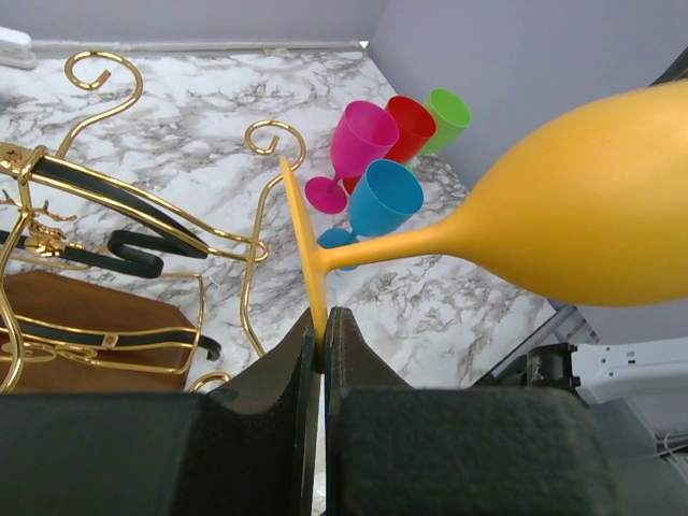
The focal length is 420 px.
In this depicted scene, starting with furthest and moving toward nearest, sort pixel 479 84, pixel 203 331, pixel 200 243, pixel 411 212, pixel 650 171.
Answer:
1. pixel 479 84
2. pixel 411 212
3. pixel 203 331
4. pixel 200 243
5. pixel 650 171

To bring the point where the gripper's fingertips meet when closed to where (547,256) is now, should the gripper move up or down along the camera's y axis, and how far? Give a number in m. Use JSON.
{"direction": "up", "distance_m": 0.021}

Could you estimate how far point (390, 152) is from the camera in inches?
24.84

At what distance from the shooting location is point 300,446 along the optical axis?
0.06 meters

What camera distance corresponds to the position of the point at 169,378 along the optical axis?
44.9 centimetres

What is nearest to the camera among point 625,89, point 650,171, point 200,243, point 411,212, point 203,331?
point 650,171

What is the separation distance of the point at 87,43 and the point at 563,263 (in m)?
0.76

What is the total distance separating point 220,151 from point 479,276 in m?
0.49

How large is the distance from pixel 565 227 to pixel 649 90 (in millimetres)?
56

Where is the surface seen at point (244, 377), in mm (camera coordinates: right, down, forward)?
(-21, 23, 85)

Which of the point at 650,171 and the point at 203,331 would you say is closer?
the point at 650,171

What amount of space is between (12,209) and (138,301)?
17.7cm

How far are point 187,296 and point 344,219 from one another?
280 millimetres

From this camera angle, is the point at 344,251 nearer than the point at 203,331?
Yes

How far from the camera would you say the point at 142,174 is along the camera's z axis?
56.7cm

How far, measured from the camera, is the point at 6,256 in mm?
214

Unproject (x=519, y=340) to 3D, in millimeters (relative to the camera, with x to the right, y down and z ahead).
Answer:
(300, 134, 733)

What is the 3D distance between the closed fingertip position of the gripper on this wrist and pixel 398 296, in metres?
0.52

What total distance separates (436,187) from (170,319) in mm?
562

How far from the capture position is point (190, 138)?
63.1 centimetres

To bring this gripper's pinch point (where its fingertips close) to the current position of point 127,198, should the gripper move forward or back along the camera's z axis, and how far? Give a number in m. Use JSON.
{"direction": "forward", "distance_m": 0.090}

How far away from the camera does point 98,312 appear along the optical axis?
44.8cm

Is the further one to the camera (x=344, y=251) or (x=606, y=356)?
(x=606, y=356)

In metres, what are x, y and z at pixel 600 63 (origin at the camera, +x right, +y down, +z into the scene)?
(0.404, -0.319, 0.667)

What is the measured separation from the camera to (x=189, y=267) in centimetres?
53.4

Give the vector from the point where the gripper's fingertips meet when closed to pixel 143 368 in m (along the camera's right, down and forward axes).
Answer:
(-0.208, 0.091, 0.291)

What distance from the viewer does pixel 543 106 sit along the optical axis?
0.75m
